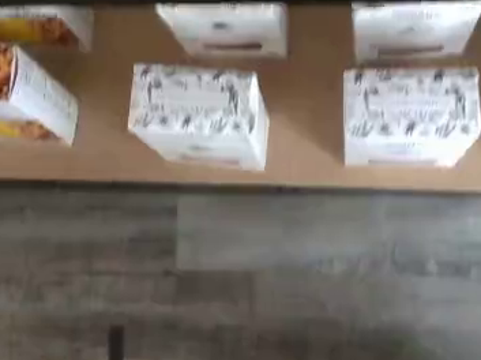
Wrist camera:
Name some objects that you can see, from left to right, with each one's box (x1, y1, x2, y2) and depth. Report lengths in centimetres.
white and yellow box: [128, 64, 270, 170], 79.0 cm
white and yellow box: [157, 3, 288, 57], 90.6 cm

